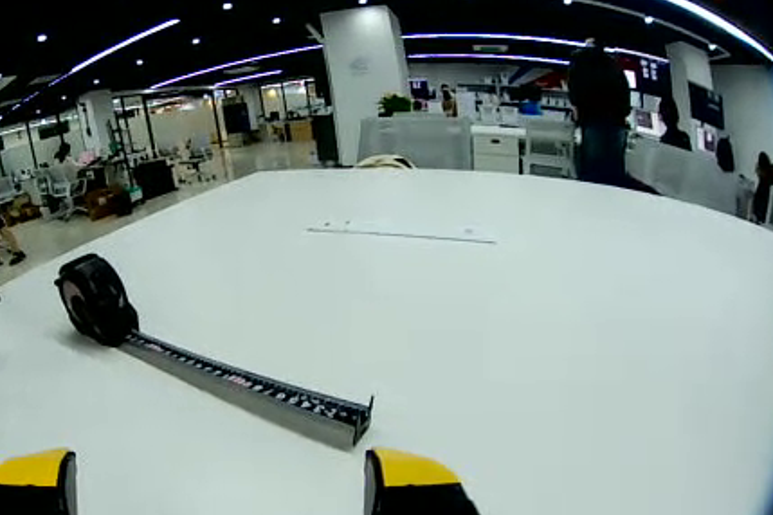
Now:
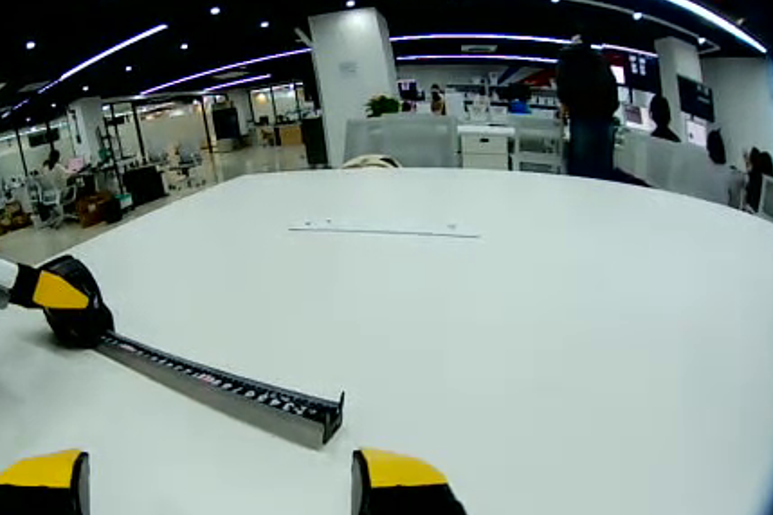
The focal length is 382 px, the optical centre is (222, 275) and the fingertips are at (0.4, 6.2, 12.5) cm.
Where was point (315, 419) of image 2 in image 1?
[346, 421]
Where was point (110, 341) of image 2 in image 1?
[136, 340]
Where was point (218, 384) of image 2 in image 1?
[249, 386]
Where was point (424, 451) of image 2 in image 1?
[445, 452]
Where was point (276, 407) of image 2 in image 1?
[307, 410]
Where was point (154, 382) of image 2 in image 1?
[182, 382]
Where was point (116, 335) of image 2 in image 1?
[142, 335]
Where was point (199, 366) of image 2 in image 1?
[228, 368]
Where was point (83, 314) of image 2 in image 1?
[108, 312]
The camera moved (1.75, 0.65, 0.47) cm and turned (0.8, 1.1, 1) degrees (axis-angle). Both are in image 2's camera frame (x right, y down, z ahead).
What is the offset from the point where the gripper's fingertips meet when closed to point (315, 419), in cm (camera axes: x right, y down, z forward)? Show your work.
In image 1: (346, 421)
Lens distortion: too large to triangulate
Depth by eye ≈ 20.4 cm
Right of the camera ≈ 5.4 cm
Down from the camera ≈ 8.3 cm
Offset = (right, down, depth) − fingertips = (5.4, 8.3, 20.4) − (0.4, 6.2, 12.5) = (5.0, 2.1, 7.9) cm
If I closed now, would that point be between the fingertips? no
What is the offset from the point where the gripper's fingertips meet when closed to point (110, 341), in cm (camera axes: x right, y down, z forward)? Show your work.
In image 1: (136, 340)
Lens distortion: too large to triangulate
Depth by eye ≈ 35.1 cm
Right of the camera ≈ -10.7 cm
Down from the camera ≈ 6.3 cm
Offset = (right, down, depth) − fingertips = (-10.7, 6.3, 35.1) − (0.4, 6.2, 12.5) = (-11.1, 0.1, 22.6) cm
If I closed now, would that point be between the fingertips? no
